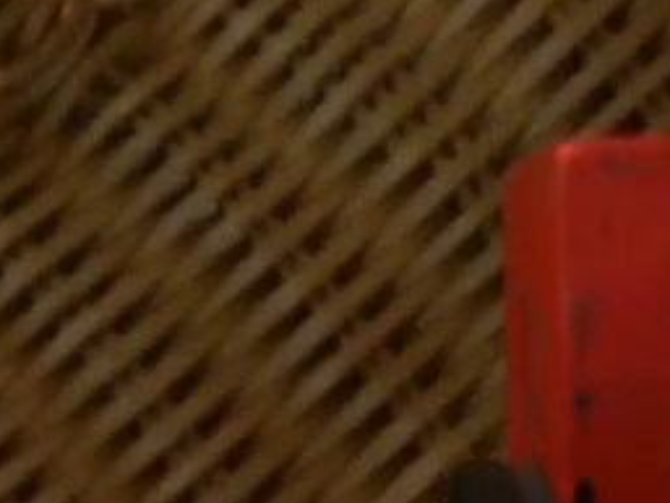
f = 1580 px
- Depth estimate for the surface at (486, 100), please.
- 20.4 centimeters.
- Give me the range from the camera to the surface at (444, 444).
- 19.9 centimeters.
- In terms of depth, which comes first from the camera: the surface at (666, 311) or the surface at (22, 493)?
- The surface at (666, 311).
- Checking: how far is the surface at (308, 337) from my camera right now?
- 20.2 centimeters.
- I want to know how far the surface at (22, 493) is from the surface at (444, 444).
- 5.4 centimeters.
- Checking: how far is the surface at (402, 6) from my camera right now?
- 20.6 centimeters.
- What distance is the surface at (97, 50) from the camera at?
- 20.8 centimeters.
